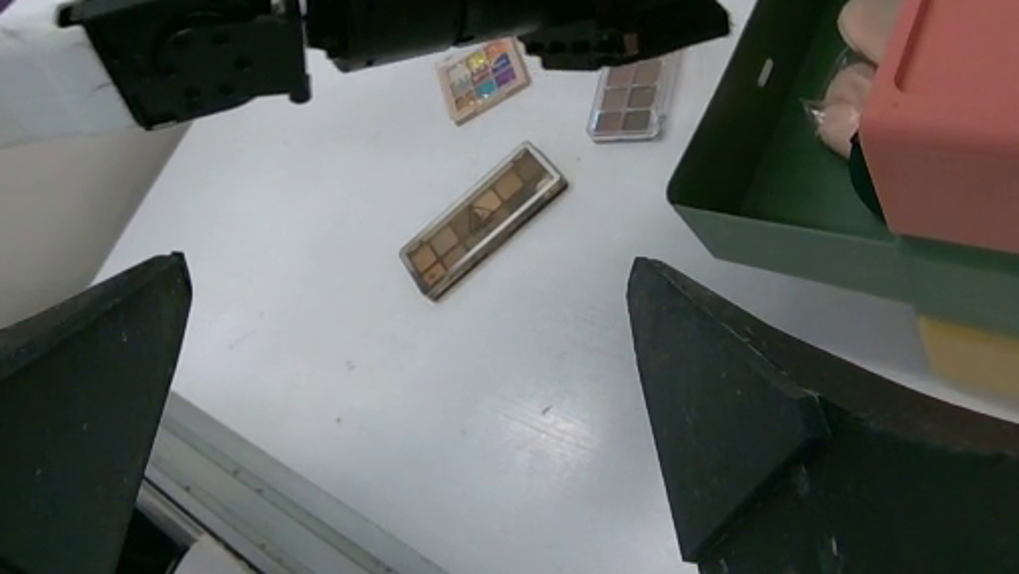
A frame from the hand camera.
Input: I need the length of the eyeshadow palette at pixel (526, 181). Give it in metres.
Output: 0.128 m
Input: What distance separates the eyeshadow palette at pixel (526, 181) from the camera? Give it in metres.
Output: 0.567 m
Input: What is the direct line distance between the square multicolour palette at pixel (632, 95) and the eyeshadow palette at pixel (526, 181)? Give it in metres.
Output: 0.097 m
